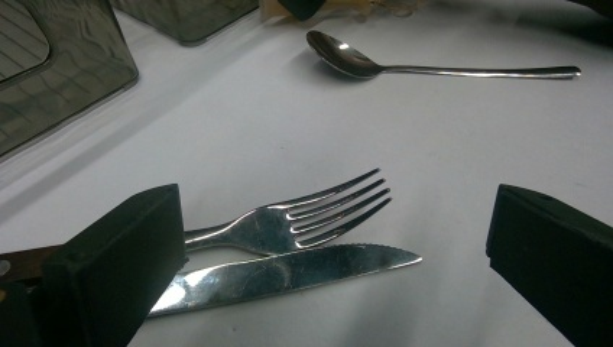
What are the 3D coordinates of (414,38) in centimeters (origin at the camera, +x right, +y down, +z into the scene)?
(8.0, -10.1, 23.3)

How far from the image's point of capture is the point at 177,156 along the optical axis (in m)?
0.154

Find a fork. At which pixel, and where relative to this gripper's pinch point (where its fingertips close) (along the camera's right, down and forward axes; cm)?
[318,210], offset (-0.4, 0.9, 2.8)

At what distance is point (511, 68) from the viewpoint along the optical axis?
0.220 metres

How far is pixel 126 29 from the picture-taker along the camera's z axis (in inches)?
8.43

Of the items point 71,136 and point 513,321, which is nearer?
point 513,321

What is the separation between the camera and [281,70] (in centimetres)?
19.9

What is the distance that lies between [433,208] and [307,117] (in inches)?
3.20

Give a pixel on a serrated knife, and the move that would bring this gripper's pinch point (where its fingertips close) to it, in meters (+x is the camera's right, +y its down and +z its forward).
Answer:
(304, 269), offset (-0.010, 0.030, 0.010)

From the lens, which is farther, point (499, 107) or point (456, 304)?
point (499, 107)

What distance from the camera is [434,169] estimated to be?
0.527ft

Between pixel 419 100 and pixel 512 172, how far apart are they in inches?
2.56

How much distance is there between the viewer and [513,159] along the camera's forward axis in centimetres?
16.9

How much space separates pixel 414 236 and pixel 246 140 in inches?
3.69

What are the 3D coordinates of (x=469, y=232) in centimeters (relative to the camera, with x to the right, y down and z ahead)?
(7.4, 2.6, 14.1)

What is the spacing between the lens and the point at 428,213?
14.5cm

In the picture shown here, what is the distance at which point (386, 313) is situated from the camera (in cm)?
11.9

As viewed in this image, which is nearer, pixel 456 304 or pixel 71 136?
pixel 456 304

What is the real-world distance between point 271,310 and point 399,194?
78 millimetres
